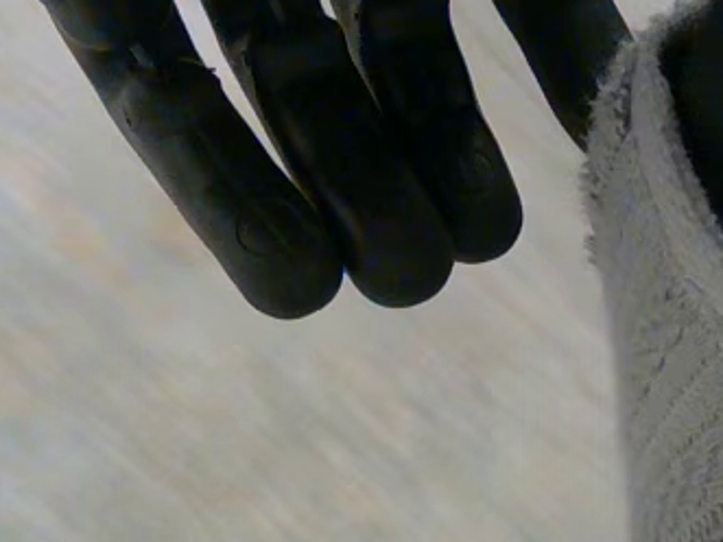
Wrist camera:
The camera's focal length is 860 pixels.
the point at x=156, y=503 range from camera = 559 mm
the point at x=433, y=420 depth value = 563 mm
3D distance between the point at x=507, y=97 and the point at x=156, y=503 = 355 mm
measured depth of the point at x=68, y=512 = 560 mm
